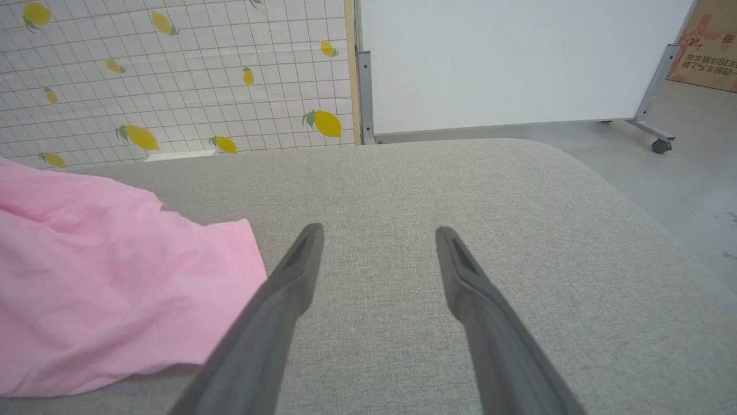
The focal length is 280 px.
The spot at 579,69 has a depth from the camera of 1024 mm.
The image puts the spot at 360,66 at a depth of 933 mm.
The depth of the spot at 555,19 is 917 mm.
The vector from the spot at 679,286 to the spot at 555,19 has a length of 1048 mm.
